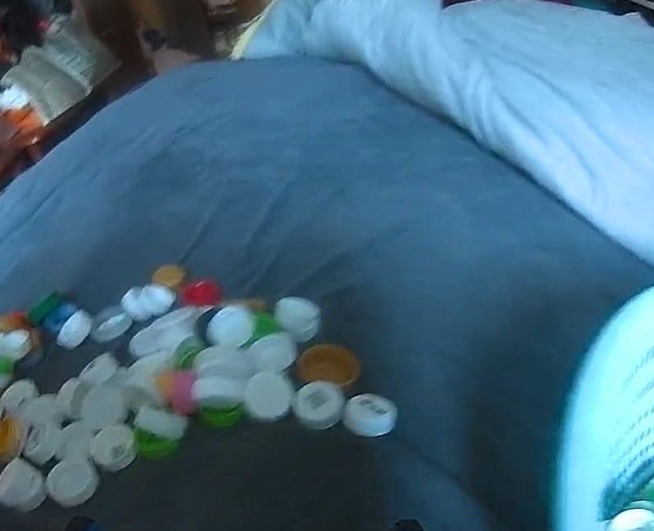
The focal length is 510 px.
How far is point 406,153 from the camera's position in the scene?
2.183ft

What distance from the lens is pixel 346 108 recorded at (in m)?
0.844

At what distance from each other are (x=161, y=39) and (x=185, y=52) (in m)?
0.289

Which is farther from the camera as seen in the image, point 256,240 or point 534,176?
point 534,176

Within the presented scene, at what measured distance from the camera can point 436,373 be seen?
0.346 m

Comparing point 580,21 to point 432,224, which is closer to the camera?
point 432,224

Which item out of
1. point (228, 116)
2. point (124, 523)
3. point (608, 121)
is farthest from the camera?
point (228, 116)

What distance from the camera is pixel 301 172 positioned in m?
0.638

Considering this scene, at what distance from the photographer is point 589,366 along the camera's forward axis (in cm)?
20.4

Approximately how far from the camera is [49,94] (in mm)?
1497

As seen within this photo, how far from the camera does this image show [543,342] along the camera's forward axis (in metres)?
0.369

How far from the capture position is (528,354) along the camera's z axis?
0.358m

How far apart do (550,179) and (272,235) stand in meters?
0.331

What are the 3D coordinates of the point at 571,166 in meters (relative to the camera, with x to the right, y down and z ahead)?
(0.288, -0.130, 0.543)

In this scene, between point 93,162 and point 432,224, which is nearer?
point 432,224

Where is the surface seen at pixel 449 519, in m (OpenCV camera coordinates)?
(0.072, 0.134, 0.247)

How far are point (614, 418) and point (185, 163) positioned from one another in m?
0.639

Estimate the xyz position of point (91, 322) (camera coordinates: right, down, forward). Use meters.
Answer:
(-0.207, 0.045, 0.413)

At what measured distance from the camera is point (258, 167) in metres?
0.661

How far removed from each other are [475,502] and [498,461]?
3.6 cm

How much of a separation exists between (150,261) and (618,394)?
1.419ft

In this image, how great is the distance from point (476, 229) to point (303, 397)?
0.937 ft

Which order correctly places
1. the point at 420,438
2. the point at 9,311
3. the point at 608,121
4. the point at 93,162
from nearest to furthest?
the point at 420,438
the point at 9,311
the point at 608,121
the point at 93,162
